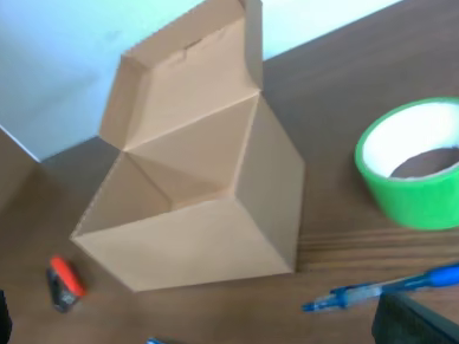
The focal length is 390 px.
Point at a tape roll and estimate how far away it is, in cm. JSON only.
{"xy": [437, 201], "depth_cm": 25.5}
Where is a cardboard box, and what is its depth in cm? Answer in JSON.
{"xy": [189, 222], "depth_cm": 30.2}
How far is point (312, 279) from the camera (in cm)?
30.6
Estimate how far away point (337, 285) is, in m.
0.290
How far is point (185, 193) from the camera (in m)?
0.489
